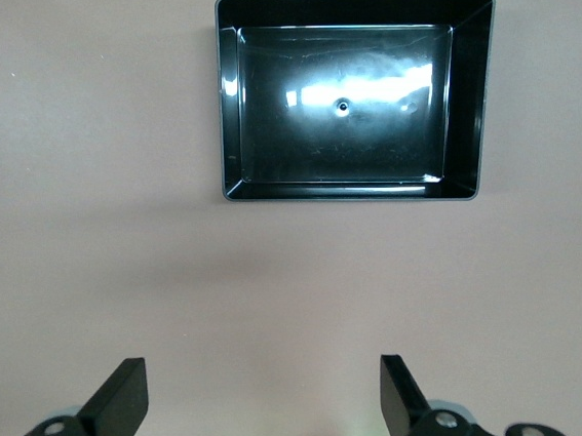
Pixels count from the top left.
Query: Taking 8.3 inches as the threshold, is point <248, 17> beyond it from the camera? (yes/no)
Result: yes
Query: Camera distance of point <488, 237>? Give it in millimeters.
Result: 605 millimeters.
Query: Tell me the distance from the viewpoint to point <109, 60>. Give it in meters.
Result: I'd estimate 0.564 meters.
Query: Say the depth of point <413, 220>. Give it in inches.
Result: Somewhere near 23.7 inches.
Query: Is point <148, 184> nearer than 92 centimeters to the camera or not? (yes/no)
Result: yes
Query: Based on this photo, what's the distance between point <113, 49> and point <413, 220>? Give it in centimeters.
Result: It comes to 50.2 centimeters.
